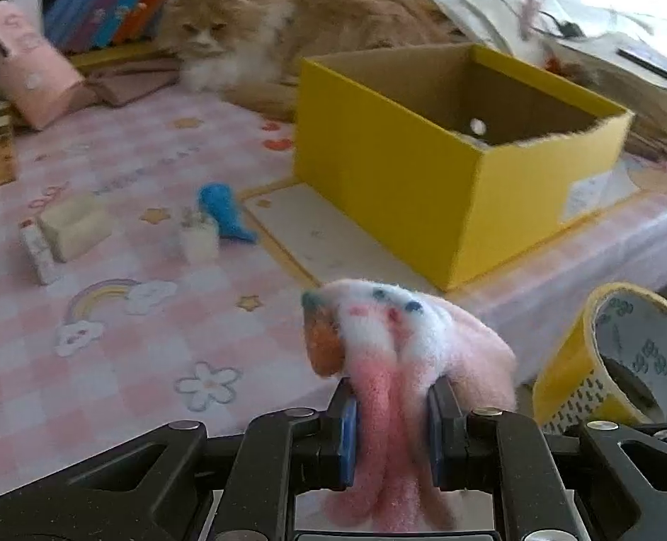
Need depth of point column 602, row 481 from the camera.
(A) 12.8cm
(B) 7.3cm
B
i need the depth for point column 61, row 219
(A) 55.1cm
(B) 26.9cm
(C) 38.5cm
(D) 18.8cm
C
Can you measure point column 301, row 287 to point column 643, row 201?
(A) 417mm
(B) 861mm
A
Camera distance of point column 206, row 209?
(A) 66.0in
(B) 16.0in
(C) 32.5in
B
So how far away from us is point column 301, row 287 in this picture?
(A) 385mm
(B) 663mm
A
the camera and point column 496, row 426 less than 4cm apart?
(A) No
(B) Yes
A
